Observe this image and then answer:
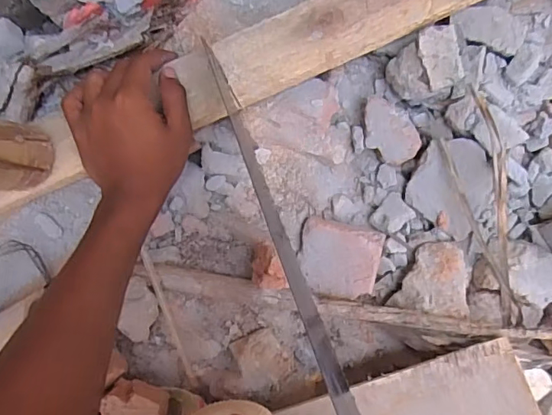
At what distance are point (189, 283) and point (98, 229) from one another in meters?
0.138

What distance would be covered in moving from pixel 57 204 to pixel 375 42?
335mm

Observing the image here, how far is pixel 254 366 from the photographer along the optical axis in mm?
485

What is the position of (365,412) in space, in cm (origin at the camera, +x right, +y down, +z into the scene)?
(8.0, 18.3, 45.0)

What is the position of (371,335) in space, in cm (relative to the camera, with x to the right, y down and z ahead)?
(9.6, 13.0, 50.8)

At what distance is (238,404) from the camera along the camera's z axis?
444mm

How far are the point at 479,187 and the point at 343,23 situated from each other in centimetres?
20.2

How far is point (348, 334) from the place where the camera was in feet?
1.667

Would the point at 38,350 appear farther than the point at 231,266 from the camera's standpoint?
No

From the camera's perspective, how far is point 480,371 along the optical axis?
1.431 feet

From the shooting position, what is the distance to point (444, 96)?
1.597 feet

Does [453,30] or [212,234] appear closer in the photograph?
[453,30]

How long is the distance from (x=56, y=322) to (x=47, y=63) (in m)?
0.264

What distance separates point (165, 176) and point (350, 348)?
255 mm

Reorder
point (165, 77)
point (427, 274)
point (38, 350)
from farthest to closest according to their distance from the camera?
point (427, 274)
point (165, 77)
point (38, 350)

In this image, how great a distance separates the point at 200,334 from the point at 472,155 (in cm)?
32.0

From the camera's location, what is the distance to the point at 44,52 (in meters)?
0.472

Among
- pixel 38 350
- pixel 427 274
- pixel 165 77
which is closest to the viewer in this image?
pixel 38 350

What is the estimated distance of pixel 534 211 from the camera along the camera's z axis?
48.1 centimetres

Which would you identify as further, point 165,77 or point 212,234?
point 212,234

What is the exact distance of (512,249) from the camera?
47.6 cm

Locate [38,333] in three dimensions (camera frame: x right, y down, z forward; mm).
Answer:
(-156, 82, 329)

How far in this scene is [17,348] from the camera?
322 millimetres
